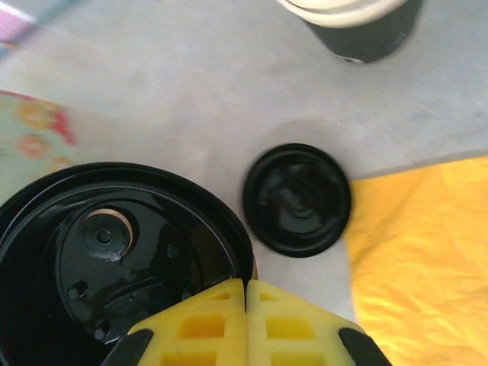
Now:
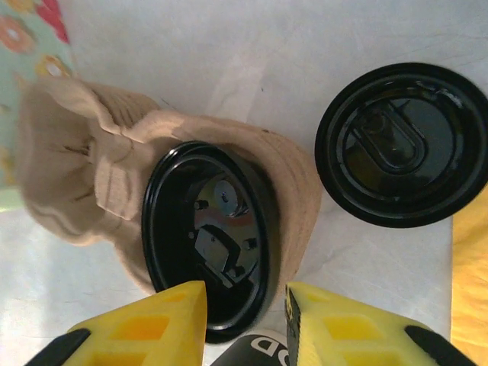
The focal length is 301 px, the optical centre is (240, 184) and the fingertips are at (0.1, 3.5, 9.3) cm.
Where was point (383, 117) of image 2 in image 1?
[287, 178]
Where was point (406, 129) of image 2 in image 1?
[303, 186]
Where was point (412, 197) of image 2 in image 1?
[311, 235]
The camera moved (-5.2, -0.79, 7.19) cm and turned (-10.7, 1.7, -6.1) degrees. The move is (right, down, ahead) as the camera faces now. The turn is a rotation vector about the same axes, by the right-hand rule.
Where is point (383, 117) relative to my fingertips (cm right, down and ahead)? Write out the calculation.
Same point in image 1: (287, 178)
Lens distortion: small
Corrected for the turn = (287, 178) rotated by (10.7, -1.7, 6.1) degrees = (282, 126)
Shift in x = 282 - 383 = -101 px
Pixels from centre = 282 - 240 = 42 px
Depth = (focal length * move right - pixels from centre * move ahead) / shift = (301 * (-5.2) - 42 * 7.19) / (-101) = (-1565.2 - 301.98) / (-101) = -1867.18 / (-101) = 18.5 cm
Right of the camera = (x - centre x) * depth / focal length = (383 - 240) * 18.5 / 301 = 8.8 cm
Down from the camera = (y - centre y) * depth / focal length = (117 - 184) * 18.5 / 301 = -4.1 cm
Offset = (right, down, depth) - fingertips = (8.8, -4.1, 18.5) - (0.1, 3.5, 9.3) = (8.7, -7.6, 9.2) cm
Would the fingertips close on that exact spot? no
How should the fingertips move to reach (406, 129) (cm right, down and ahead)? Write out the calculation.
Same point in image 1: (303, 186)
Lens distortion: small
Corrected for the turn = (303, 186) rotated by (10.7, -1.7, 6.1) degrees = (297, 136)
Shift in x = 297 - 406 = -109 px
Pixels from centre = 297 - 240 = 57 px
Depth = (focal length * move right - pixels from centre * move ahead) / shift = (301 * (-5.2) - 57 * 7.19) / (-109) = (-1565.2 - 409.83) / (-109) = -1975.03 / (-109) = 18.1 cm
Right of the camera = (x - centre x) * depth / focal length = (406 - 240) * 18.1 / 301 = 10.0 cm
Down from the camera = (y - centre y) * depth / focal length = (129 - 184) * 18.1 / 301 = -3.3 cm
Offset = (right, down, depth) - fingertips = (10.0, -3.3, 18.1) - (0.1, 3.5, 9.3) = (9.9, -6.8, 8.8) cm
Would the fingertips close on that exact spot? no
